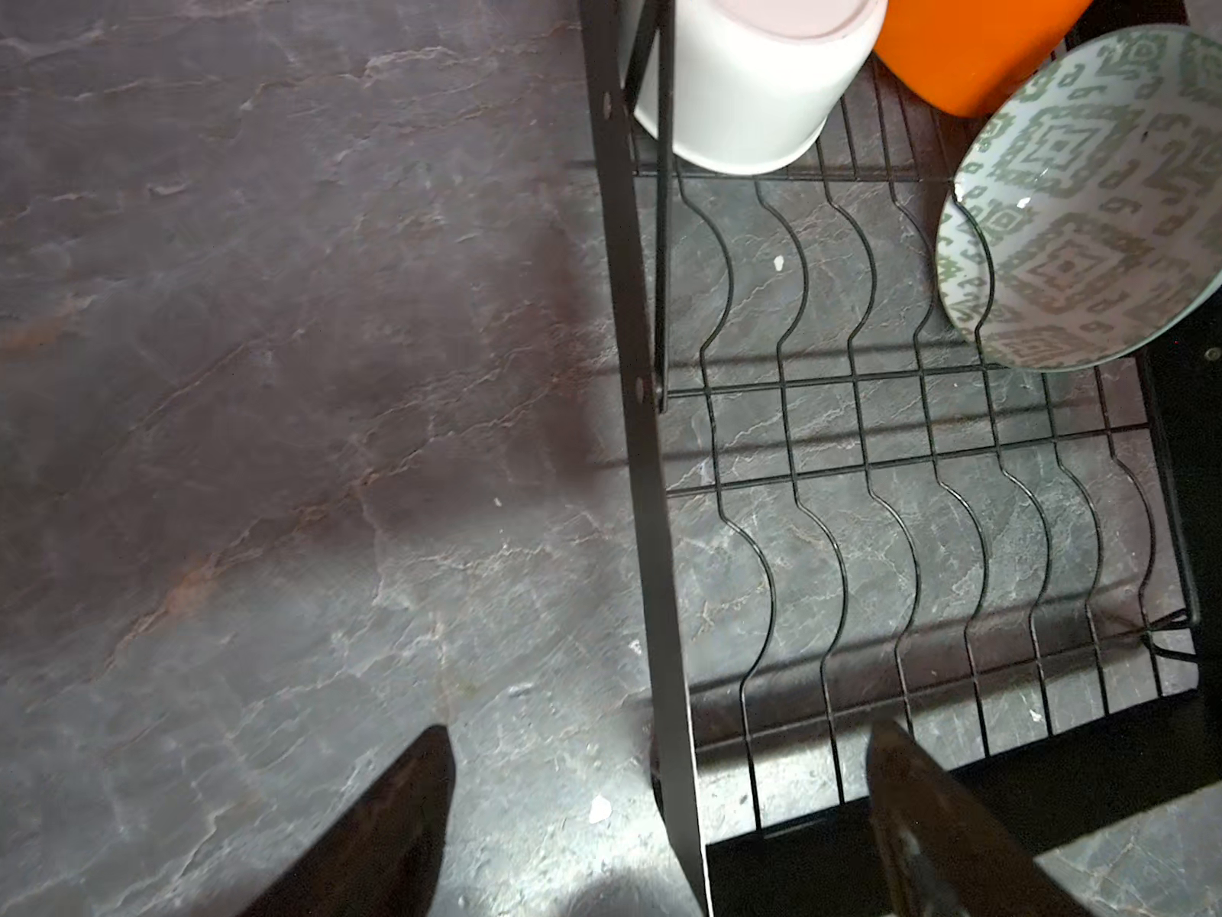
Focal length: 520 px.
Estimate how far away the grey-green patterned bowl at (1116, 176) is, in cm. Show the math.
Real span ≈ 11.9 cm
Edge pixels: (1009, 99), (1204, 299)
Apparent span = √((1204 − 1009)² + (299 − 99)²) = 279 px
Distance from the camera = focal length × real span ÷ apparent span = 520 × 11.9 ÷ 279 = 22.2 cm
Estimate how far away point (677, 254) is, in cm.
24.1
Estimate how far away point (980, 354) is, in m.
0.259
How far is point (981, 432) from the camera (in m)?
0.267
